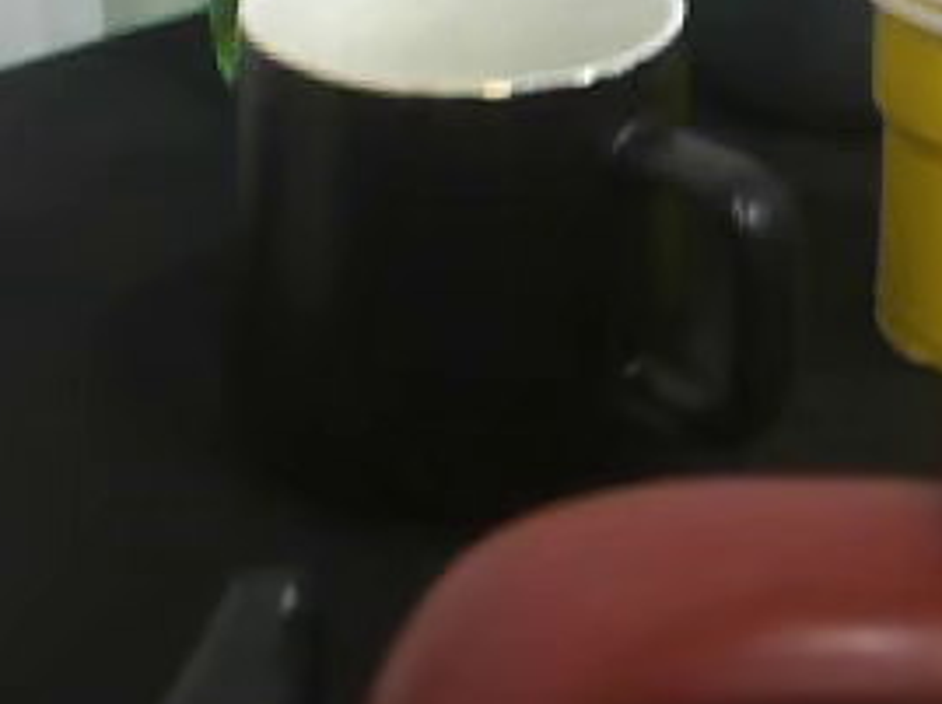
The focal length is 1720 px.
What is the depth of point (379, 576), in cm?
29.1
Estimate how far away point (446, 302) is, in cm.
28.9
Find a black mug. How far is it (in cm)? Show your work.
Pixel: (467, 152)
Edge pixels: (243, 218), (793, 218)
Size in the image = 793 − 243 = 550 px
Real size ≈ 9.5 cm
Distance from the camera = focal length × real size ÷ size in the image = 1720 × 9.5 ÷ 550 = 29.7 cm
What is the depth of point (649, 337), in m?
0.304
